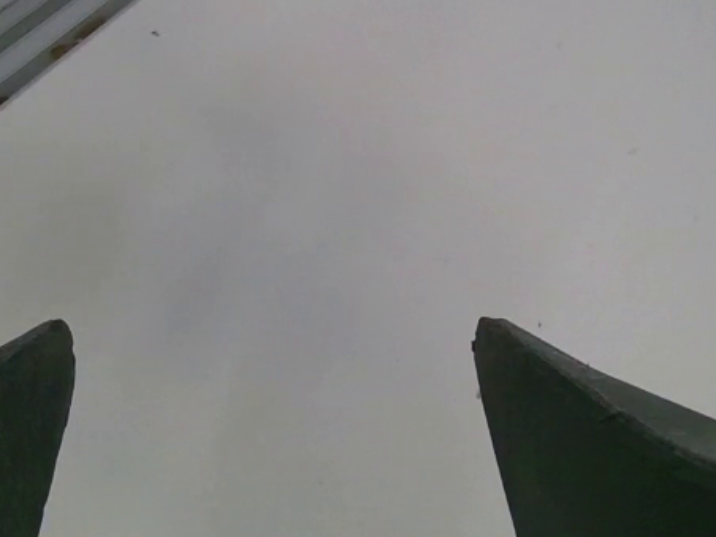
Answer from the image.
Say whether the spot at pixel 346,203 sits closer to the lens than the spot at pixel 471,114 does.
yep
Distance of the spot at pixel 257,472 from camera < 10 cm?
nope
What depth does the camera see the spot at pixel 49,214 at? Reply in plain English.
In camera coordinates, the spot at pixel 49,214 has a depth of 25.4 cm.
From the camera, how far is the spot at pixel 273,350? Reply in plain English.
The distance between the lens and the spot at pixel 273,350 is 26.4 cm.
